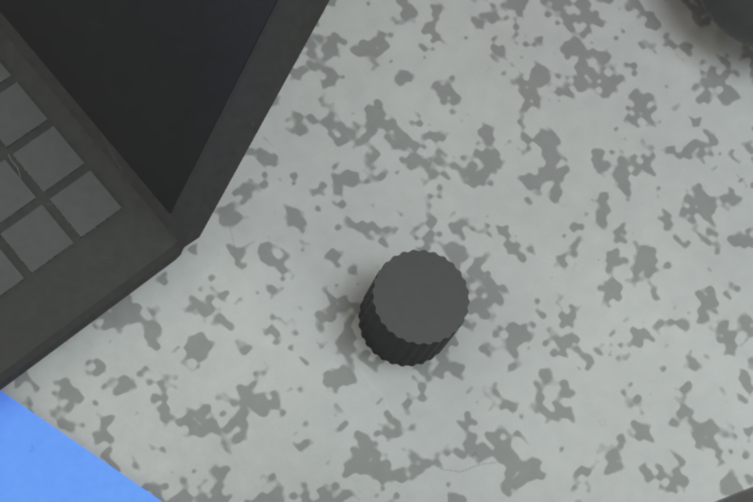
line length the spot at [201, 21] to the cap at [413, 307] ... 4.8 inches
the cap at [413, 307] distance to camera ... 20.5 inches
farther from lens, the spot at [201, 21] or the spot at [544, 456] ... The spot at [544, 456]
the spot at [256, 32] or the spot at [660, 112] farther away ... The spot at [660, 112]
